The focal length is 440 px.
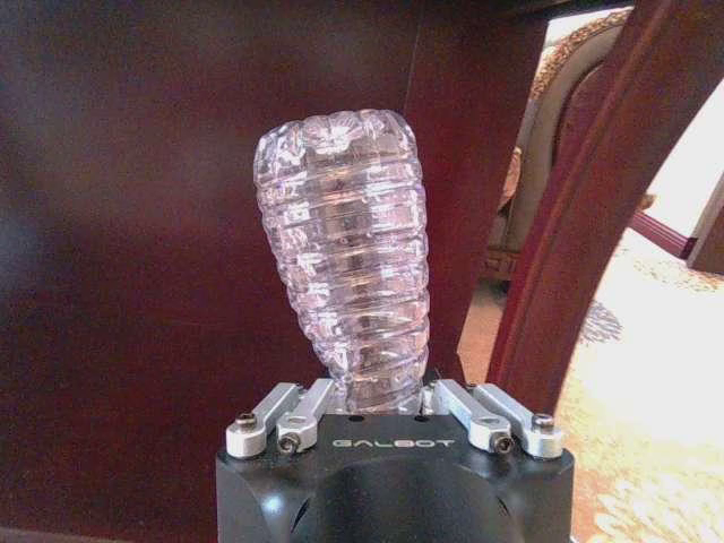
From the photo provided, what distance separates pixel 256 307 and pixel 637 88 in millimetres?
679

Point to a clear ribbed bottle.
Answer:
(345, 255)

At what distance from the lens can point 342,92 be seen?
67.4cm

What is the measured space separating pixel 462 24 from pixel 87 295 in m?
0.794

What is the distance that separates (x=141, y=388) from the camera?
69.5 centimetres

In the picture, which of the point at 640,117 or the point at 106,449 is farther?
the point at 106,449

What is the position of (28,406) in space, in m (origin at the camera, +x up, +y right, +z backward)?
(-0.193, -0.476, -0.634)

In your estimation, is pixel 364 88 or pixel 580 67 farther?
pixel 580 67

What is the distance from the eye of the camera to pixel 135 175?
0.740 m

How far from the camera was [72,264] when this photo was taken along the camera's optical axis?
80.3cm

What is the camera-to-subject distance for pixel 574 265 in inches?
14.98

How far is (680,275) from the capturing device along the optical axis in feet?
5.177

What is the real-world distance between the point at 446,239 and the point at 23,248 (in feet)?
2.493

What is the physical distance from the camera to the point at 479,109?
0.673 metres

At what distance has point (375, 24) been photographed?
0.635m

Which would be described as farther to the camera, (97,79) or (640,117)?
(97,79)

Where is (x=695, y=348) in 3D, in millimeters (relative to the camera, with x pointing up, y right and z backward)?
(-194, 875, -1134)

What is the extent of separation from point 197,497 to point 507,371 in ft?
1.334
